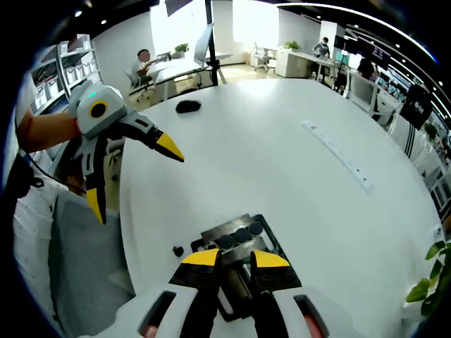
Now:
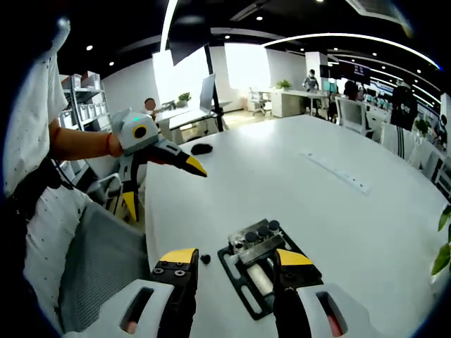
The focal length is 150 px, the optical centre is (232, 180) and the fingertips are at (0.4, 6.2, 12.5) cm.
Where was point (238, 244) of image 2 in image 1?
[212, 245]
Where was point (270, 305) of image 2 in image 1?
[245, 308]
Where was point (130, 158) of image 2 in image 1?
[93, 141]
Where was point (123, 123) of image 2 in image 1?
[79, 102]
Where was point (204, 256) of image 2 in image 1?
[177, 248]
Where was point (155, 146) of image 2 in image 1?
[121, 122]
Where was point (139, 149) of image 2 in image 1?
[103, 129]
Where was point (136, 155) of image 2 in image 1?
[100, 137]
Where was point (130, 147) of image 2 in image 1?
[90, 130]
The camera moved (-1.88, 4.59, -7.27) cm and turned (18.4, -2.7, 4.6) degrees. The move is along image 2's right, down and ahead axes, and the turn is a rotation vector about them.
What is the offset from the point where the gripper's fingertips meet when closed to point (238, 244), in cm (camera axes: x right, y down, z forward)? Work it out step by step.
Match in image 1: (212, 245)
Lens distortion: small
Without the rotation = (212, 245) rotated by (-18.4, 2.7, -4.6) degrees = (224, 315)
Disparity in y = 315 − 244 = 71 px
Pixels from centre = 315 − 180 = 135 px
Depth = (focal length × move down − pixels from centre × move ahead) ÷ disparity = (150 × 4.59 − 135 × (-7.27)) ÷ 71 = (688.5 − (-981.45)) ÷ 71 = 1669.95 ÷ 71 = 23.5 cm
Right of the camera ≈ 1.0 cm
Down from the camera ≈ 10.9 cm
From the fingertips = (right, down, depth) − fingertips = (1.0, 10.9, 23.5) − (0.4, 6.2, 12.5) = (0.6, 4.7, 11.0) cm
Between the fingers? no
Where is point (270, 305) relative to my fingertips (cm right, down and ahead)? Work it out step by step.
Match in image 1: (245, 308)
Lens distortion: too large to triangulate
Depth by eye ≈ 15.6 cm
Right of the camera ≈ 5.6 cm
Down from the camera ≈ 18.5 cm
From the fingertips = (right, down, depth) − fingertips = (5.6, 18.5, 15.6) − (0.4, 6.2, 12.5) = (5.2, 12.3, 3.1) cm
Between the fingers? no
